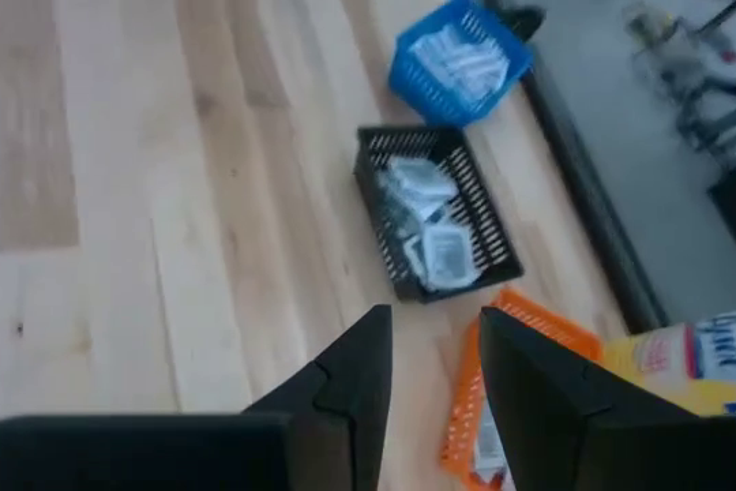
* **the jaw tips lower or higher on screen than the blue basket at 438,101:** lower
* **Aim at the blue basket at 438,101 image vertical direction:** up
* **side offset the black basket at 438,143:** right: 1 inch
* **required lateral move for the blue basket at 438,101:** right
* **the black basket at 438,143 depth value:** 16 inches
